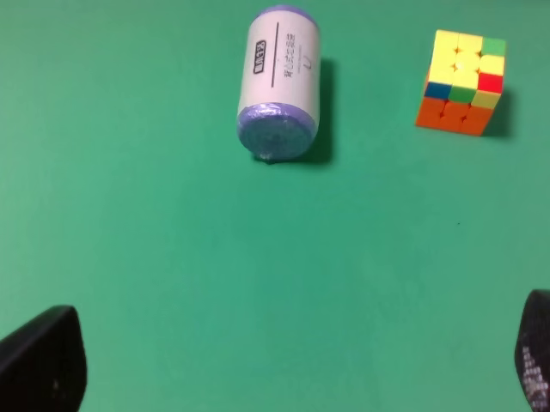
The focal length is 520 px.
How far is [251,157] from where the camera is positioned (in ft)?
1.426

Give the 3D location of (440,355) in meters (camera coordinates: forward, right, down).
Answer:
(0.361, 0.110, 0.101)

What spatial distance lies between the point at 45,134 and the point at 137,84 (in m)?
0.089

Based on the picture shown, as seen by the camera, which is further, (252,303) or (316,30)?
(316,30)

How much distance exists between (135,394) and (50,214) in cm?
16.0

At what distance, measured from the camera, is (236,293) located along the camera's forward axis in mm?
384

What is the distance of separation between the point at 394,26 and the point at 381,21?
0.041 feet

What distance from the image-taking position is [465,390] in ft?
1.152

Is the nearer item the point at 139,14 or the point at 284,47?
the point at 284,47

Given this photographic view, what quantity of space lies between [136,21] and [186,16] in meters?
0.049

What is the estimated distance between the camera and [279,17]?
16.46 inches

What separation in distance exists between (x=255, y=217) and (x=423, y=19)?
0.254 meters

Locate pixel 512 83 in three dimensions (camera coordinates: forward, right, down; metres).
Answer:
(0.459, 0.203, -0.110)

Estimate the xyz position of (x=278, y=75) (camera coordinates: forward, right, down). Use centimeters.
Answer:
(39.5, -0.1, -10.2)

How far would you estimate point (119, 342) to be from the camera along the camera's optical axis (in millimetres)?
371

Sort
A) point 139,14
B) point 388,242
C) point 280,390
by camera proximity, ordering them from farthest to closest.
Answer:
point 139,14, point 388,242, point 280,390

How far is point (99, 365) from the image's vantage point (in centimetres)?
36.4

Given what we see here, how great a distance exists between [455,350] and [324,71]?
0.260 m

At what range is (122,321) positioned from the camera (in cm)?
37.7

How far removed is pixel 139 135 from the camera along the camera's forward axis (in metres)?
0.447

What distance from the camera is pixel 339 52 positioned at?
0.480 metres

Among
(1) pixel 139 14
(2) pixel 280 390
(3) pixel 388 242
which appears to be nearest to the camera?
(2) pixel 280 390
